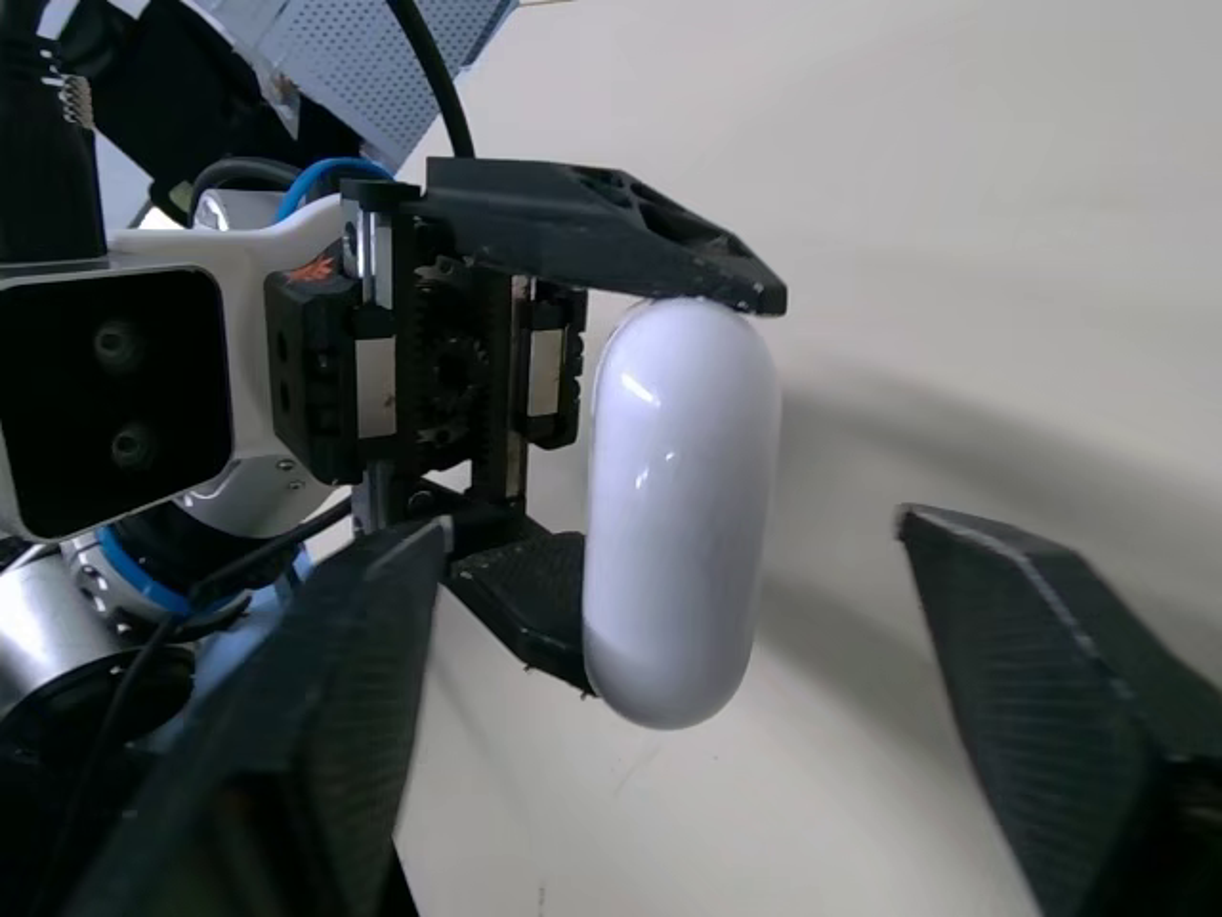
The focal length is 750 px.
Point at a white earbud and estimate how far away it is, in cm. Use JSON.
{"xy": [684, 386], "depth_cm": 8.6}
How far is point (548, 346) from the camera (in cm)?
16.1
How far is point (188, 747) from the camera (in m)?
0.06
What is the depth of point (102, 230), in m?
0.14
